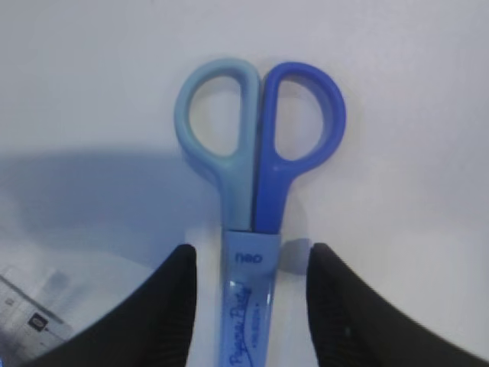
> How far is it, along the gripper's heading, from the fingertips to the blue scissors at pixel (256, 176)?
0.5 inches more.
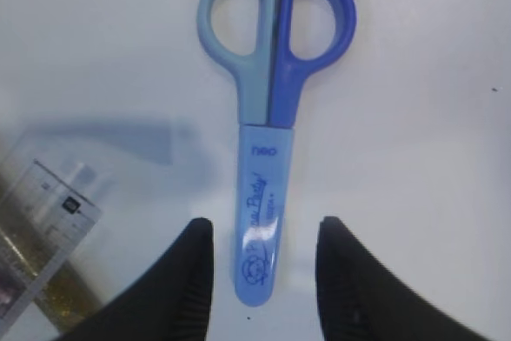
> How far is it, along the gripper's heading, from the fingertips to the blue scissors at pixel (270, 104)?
1.7 inches more.
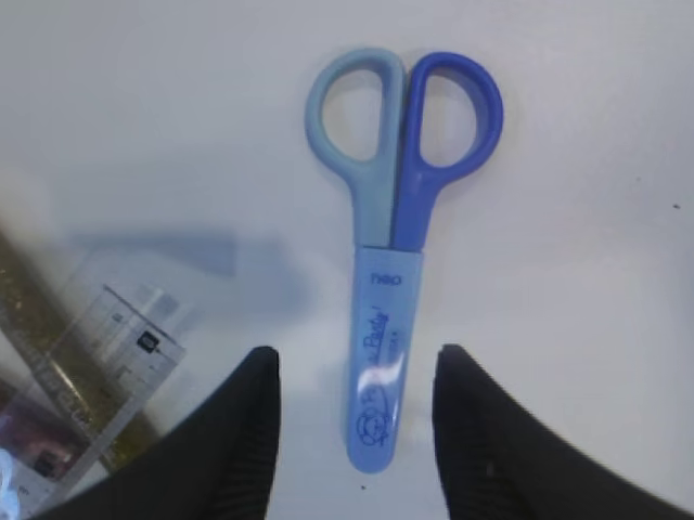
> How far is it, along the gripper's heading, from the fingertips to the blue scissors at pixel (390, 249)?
1.6 inches more.
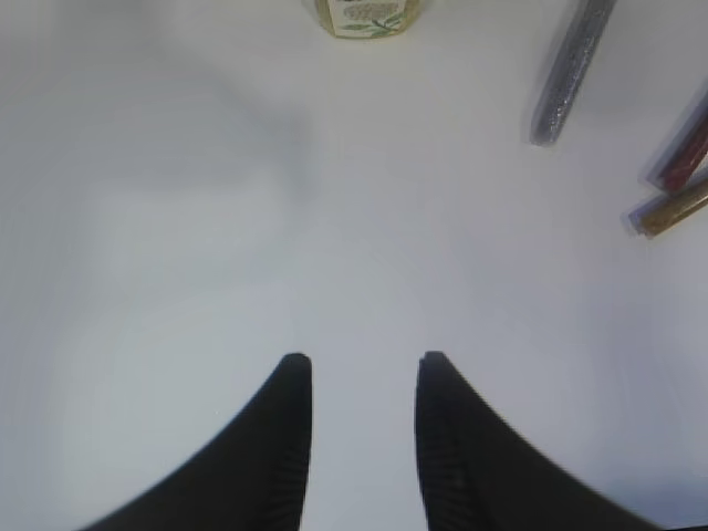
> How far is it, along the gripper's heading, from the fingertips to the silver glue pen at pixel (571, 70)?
9.5 inches more.
